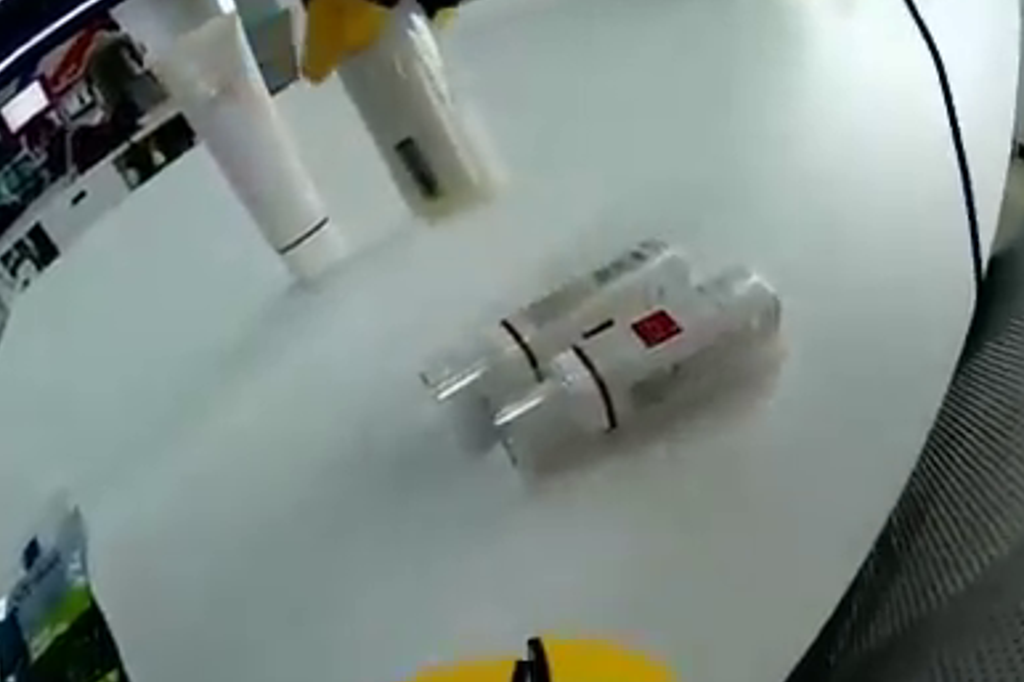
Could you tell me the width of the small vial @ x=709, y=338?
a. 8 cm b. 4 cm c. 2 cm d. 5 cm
b.

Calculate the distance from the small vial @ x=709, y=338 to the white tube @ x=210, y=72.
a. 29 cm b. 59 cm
a.

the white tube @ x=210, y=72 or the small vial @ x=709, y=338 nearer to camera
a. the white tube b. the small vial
b.

